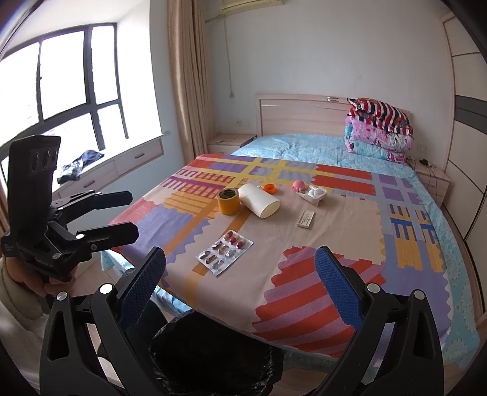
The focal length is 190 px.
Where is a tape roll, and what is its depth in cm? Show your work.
Pixel: (229, 199)
Opposite edges: (218, 203), (239, 199)
Size in pixels = √((239 - 218)² + (203 - 199)²) = 21 px
Real size ≈ 4.6 cm
Distance from the camera = focal length · real size / size in pixels = 190 · 4.6 / 21 = 41.6 cm
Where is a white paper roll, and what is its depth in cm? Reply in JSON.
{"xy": [259, 201], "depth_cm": 38.6}
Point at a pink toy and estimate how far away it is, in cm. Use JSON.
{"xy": [298, 186], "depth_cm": 44.3}
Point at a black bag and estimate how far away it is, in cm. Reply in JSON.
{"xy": [200, 356], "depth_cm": 34.0}
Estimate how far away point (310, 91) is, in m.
1.684
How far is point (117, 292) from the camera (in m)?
0.065
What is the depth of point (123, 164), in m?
1.365
